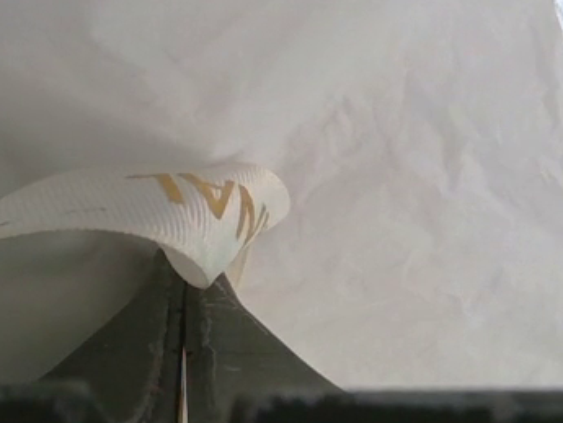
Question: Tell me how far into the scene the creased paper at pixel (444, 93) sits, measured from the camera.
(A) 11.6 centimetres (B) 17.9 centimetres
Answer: B

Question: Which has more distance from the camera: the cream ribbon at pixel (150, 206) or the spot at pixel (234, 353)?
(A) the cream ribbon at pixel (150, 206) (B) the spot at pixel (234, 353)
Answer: A

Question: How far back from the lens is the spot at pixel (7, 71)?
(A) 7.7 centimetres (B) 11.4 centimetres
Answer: B

